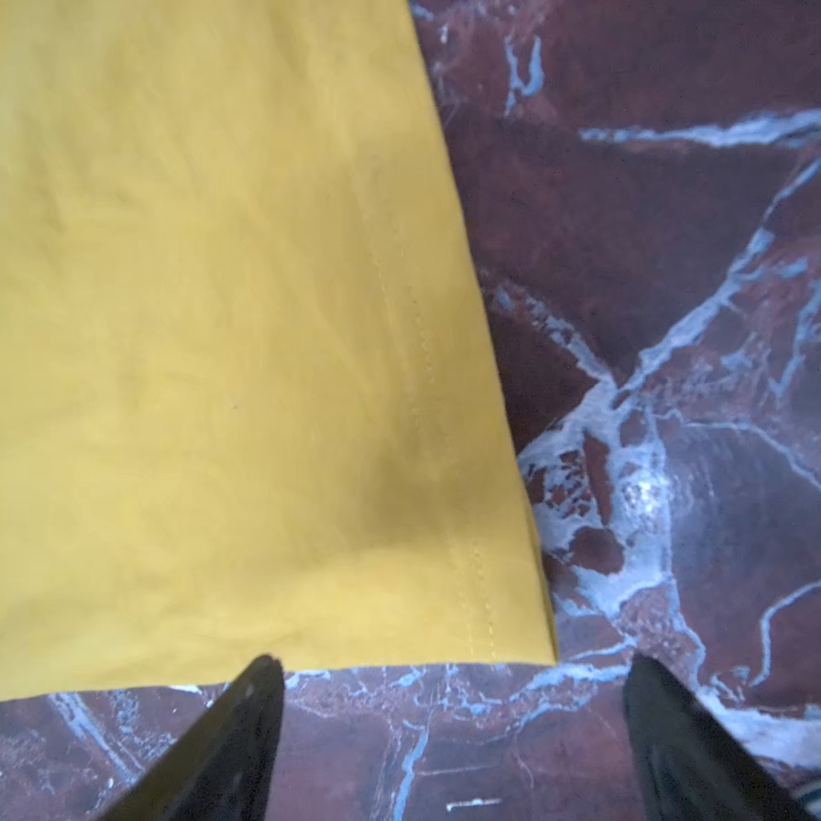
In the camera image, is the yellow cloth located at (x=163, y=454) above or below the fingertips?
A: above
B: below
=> A
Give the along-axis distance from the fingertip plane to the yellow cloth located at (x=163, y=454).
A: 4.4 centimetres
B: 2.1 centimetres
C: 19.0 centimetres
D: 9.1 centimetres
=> A
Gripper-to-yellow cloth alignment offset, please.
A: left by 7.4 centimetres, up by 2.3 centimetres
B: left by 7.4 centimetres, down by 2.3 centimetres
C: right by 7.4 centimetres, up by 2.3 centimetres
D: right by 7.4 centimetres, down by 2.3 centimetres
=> A
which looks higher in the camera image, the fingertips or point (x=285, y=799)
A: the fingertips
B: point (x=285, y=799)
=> A
